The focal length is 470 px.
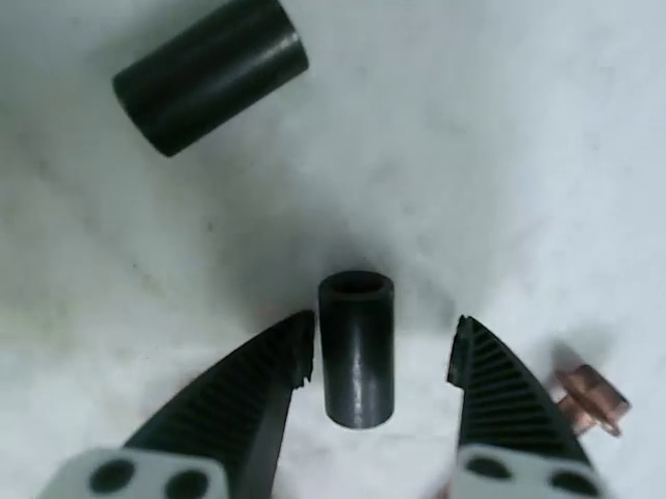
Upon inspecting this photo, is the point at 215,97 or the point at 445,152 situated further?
the point at 445,152

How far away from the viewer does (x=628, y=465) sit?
141 mm

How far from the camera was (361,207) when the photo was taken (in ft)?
0.35

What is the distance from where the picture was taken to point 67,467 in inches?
2.79

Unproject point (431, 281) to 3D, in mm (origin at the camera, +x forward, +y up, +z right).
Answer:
(115, -8, 21)

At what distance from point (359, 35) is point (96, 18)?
5.0cm

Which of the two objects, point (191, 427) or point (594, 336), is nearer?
point (191, 427)

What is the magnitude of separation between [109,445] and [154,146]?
76 mm

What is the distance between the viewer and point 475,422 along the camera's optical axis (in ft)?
0.28

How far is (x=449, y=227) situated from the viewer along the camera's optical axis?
0.365ft

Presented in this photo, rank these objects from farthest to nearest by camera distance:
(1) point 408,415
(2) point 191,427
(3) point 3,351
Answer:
(1) point 408,415
(3) point 3,351
(2) point 191,427

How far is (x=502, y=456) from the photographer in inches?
2.92

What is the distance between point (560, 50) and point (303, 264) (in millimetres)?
74

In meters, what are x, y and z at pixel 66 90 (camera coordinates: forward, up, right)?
(0.091, 0.031, -0.054)

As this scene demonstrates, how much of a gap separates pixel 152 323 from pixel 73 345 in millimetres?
18

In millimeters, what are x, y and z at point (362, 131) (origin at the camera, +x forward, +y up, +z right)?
(102, 26, 4)

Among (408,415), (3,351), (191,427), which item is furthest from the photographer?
(408,415)

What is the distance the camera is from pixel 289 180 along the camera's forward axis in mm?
103

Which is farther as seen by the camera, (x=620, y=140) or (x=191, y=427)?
(x=620, y=140)

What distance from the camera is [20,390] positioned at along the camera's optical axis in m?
0.11

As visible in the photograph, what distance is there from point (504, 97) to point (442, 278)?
0.04 meters

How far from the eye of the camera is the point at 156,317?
4.23 inches
